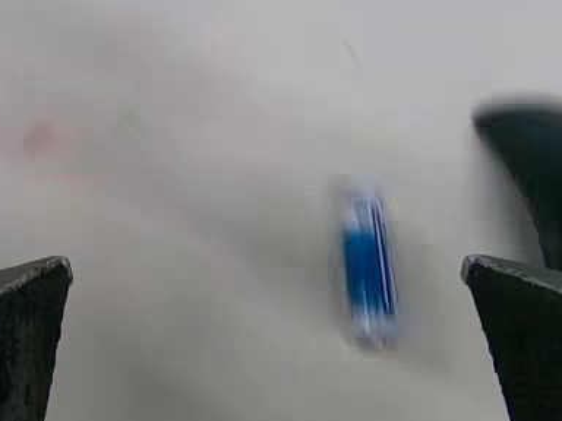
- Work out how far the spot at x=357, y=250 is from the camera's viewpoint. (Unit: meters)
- About 0.168 m.
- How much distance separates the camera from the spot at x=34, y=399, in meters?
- About 0.078 m.
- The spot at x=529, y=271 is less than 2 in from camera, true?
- No.
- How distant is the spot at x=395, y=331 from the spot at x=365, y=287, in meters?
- About 0.014 m.
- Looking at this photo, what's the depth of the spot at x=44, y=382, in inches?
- About 3.3 in.
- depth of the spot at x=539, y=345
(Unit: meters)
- About 0.083 m.
